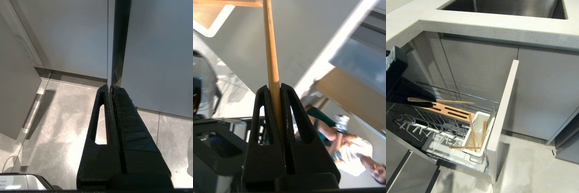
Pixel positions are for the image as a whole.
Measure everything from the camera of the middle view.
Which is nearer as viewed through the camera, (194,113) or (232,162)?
(232,162)

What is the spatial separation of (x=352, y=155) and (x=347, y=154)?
45 mm

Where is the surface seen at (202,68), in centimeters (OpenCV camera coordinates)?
(-36.8, -12.1, 68.7)

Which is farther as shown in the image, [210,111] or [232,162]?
[210,111]

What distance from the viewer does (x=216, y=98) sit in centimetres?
86.9

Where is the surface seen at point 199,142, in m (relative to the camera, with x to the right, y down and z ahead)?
(-0.220, 0.112, 0.393)

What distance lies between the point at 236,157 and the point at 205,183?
0.255 ft

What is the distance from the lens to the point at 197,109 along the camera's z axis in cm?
78.7

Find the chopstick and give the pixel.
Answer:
(272,59)

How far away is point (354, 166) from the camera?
6.847ft

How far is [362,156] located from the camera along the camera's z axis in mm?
2099

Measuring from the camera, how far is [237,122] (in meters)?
0.590

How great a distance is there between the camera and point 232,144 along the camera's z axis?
434mm

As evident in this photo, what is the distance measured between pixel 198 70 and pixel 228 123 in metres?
0.287

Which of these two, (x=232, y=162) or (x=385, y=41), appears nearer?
(x=232, y=162)

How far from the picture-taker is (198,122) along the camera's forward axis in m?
0.494

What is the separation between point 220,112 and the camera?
127.9 cm

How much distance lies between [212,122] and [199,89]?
1.000 feet
